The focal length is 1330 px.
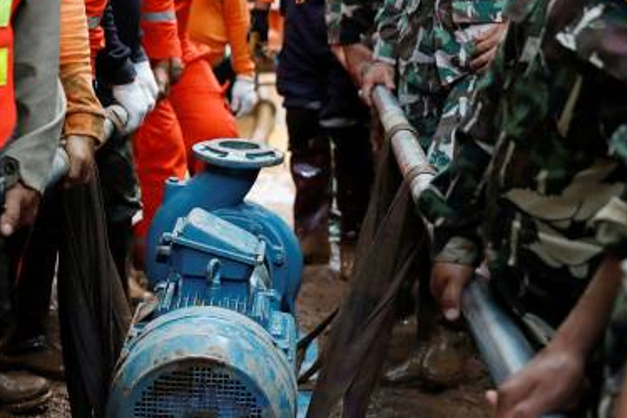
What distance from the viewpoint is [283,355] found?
4.20m

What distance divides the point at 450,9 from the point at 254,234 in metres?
1.21

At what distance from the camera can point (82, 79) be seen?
156 inches

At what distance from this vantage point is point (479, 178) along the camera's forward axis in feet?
10.2

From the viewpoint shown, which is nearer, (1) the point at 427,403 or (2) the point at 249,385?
(2) the point at 249,385

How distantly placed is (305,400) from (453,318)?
7.42 feet

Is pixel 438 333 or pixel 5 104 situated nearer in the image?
pixel 5 104

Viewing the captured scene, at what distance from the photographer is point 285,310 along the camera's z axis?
211 inches

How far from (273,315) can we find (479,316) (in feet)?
6.29

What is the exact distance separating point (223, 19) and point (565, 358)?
21.4ft

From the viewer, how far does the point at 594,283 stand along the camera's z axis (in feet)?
7.41

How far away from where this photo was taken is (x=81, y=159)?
385 cm

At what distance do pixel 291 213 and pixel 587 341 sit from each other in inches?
269

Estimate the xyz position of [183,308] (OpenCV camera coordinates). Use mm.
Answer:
(-409, 312, 4158)

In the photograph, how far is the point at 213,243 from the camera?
457cm

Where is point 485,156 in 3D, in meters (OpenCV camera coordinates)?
(0.38, -0.12, 3.07)

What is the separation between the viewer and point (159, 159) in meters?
6.82

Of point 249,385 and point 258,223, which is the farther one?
point 258,223

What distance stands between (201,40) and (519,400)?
21.4 feet

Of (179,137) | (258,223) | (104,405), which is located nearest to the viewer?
(104,405)

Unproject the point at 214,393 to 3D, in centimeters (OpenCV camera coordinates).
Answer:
(-29, 54, 386)

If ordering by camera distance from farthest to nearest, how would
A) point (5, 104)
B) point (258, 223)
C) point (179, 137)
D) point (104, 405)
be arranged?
1. point (179, 137)
2. point (258, 223)
3. point (104, 405)
4. point (5, 104)

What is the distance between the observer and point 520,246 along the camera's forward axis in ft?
9.35
